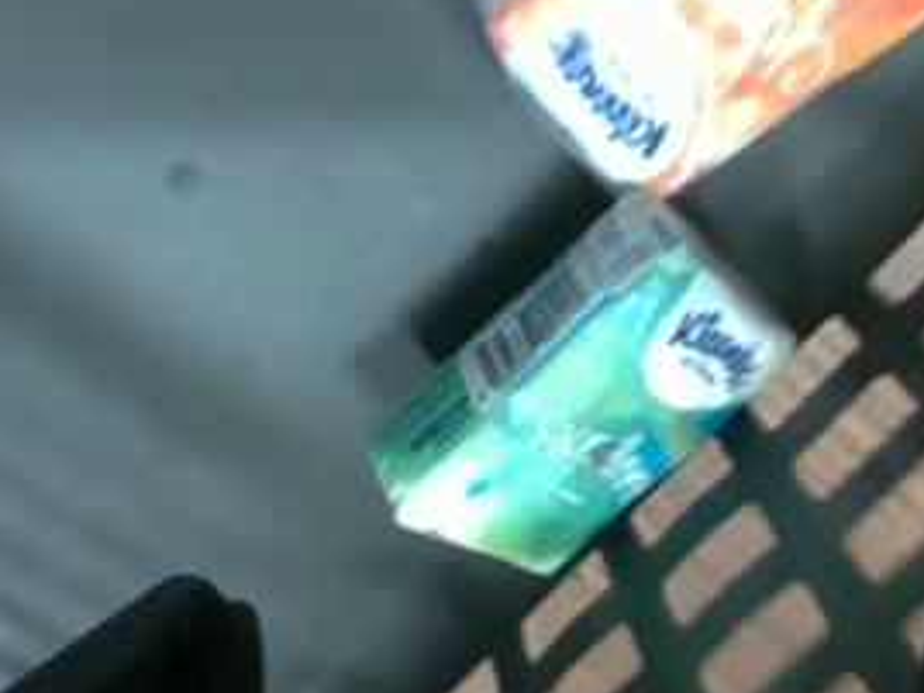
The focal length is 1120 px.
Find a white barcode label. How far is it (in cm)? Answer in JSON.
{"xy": [556, 301], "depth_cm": 22.4}
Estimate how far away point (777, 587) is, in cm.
20.7
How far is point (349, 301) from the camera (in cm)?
24.5
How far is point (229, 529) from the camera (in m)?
0.258
